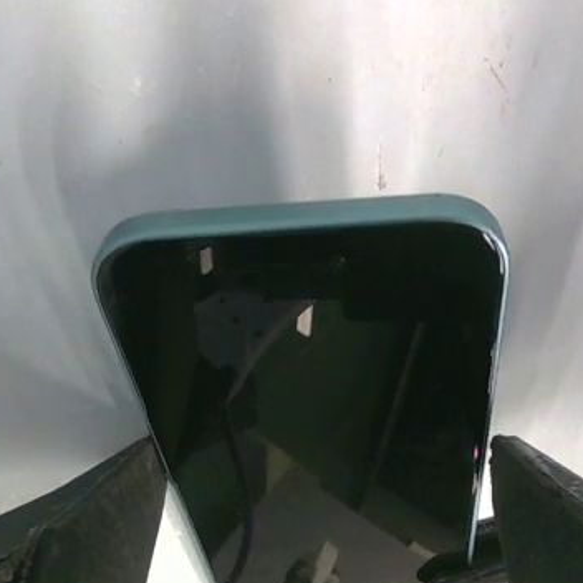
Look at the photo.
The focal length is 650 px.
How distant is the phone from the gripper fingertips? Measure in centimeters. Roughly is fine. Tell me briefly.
It's 2 centimeters.

